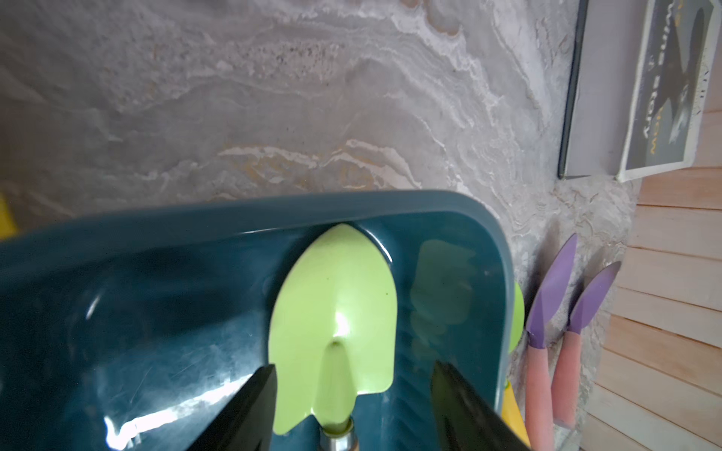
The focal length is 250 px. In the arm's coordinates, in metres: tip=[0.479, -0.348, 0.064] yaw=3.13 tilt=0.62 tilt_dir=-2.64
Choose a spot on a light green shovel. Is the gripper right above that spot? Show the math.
Light green shovel: at (332, 339)
Going straight down, the gripper lands at: (316, 327)
Offset right in the image ≈ 0.009 m
Offset up in the image ≈ -0.009 m
Image right, in the arm's axes = (cos(yaw), sin(yaw)) = (cos(3.13), sin(3.13)) = (-1.000, 0.012)
Image up, in the arm's axes = (-sin(yaw), cos(yaw)) = (-0.012, -1.000)
Move = offset right × image right + offset up × image up = 0.009 × (-1.000, 0.012) + (-0.009) × (-0.012, -1.000) = (-0.009, 0.009) m
Target = tip + move = (0.479, -0.348) + (-0.009, 0.009) = (0.470, -0.339) m
Length of the move = √((-0.009)² + 0.009²) = 0.013 m
Lined up (within 0.02 m)? 0.013 < 0.02, so yes
